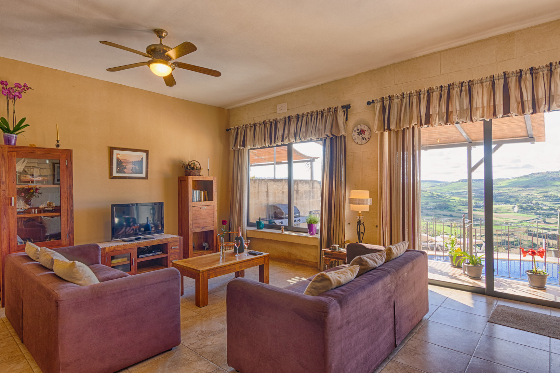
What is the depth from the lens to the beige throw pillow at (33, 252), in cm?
269.1
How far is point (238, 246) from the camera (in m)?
3.938
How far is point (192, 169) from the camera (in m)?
5.375
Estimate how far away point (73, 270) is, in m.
2.107
